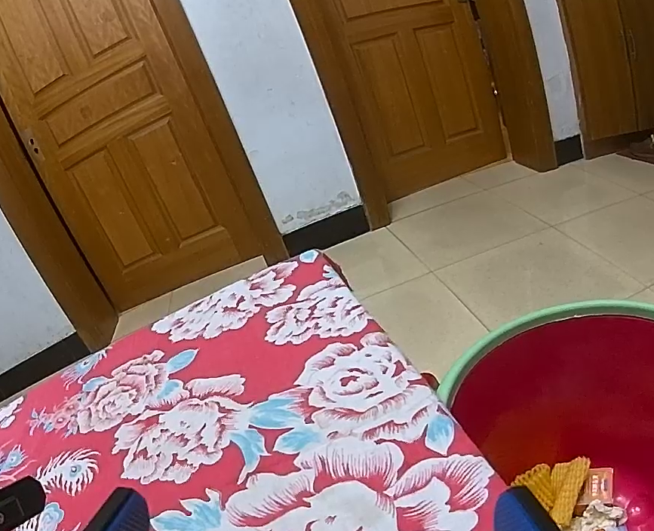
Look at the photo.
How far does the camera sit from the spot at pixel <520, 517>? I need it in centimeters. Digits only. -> 8.9
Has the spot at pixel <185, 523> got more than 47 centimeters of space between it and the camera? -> No
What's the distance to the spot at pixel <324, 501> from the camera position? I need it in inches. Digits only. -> 9.7
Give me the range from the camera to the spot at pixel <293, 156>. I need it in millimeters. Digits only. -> 1781
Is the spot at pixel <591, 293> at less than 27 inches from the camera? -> No
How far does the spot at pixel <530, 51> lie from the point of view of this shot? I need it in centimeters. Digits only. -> 178.0
